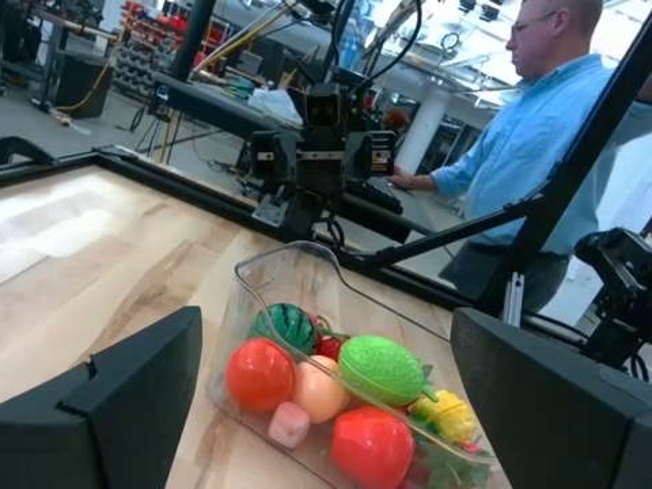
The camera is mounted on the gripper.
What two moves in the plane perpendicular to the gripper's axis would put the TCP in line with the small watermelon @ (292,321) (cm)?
It's 0.8 cm to the left and 10.9 cm down.
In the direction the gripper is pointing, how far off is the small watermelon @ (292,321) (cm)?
Estimated 19.8 cm.
